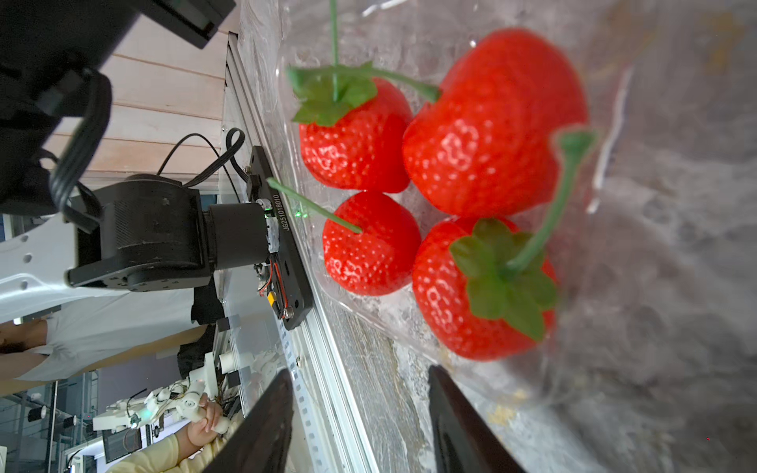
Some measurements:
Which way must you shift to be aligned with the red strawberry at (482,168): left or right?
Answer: right
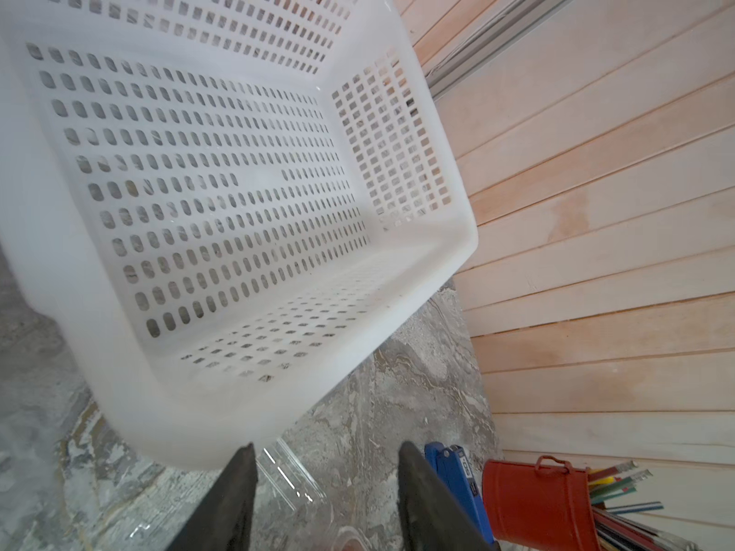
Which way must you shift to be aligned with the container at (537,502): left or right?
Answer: right
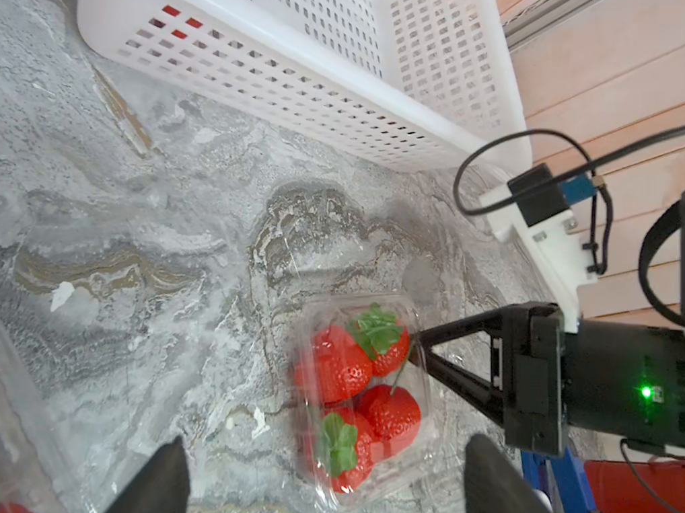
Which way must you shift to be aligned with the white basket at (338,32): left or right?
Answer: right
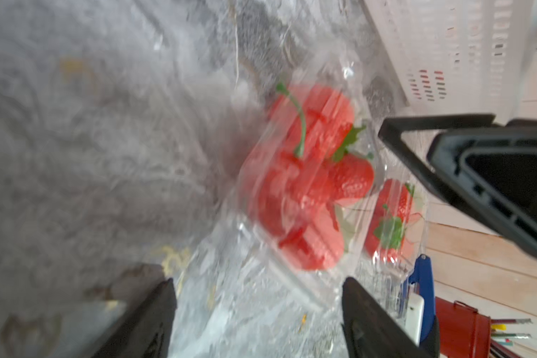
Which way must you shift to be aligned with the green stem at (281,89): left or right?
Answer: right
